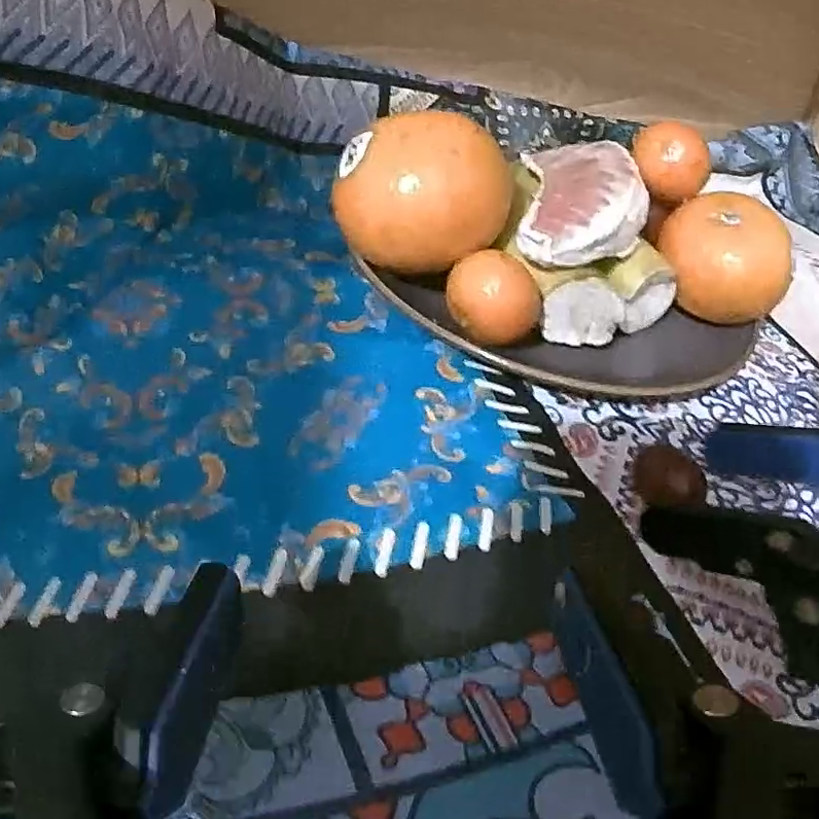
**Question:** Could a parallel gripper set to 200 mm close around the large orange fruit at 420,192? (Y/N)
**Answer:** Y

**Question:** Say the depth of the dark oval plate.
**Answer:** 240 mm

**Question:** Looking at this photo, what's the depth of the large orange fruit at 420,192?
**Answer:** 202 mm

